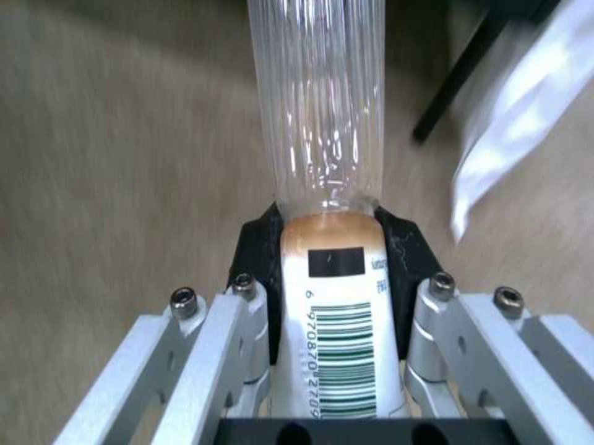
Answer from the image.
the point at (80, 385) distance from lens (mm) = 329
depth reading for the point at (80, 390) (mm) = 328
the point at (581, 68) z-depth (mm) = 316
Euclidean distance the point at (581, 68) to the point at (80, 390) (mm) = 606
